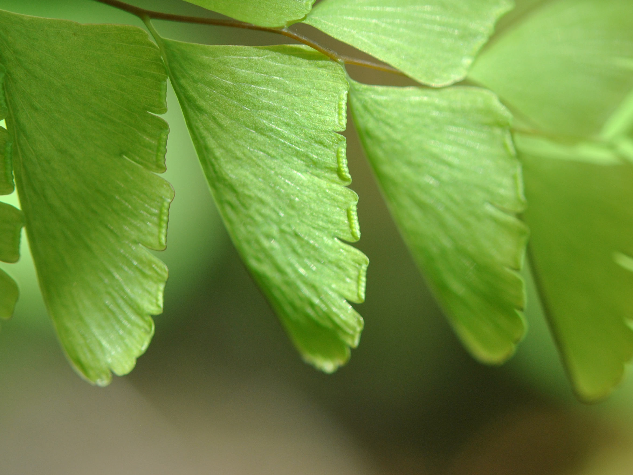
Q1. I need to know if the green leaflet located at x=90, y=180 is closer than 2cm to the camera. Return a boolean.
A1. False

Q2. Tell me if the spot at pixel x=229, y=124 is nearer to the camera than 8cm. Return a boolean.
A2. True

Q3. what is distance of the spot at pixel x=93, y=51 to the camera
(in cm)
A3. Approx. 4.1cm.

Q4. Give me the direct distance from the green leaflet located at x=90, y=180 to the spot at pixel x=93, y=51. (in cm)
A4. Approx. 0.6cm.

Q5. Based on this photo, what's the distance between the spot at pixel x=590, y=294 and the spot at pixel x=310, y=92, in cm?
A5. Approx. 2.5cm.

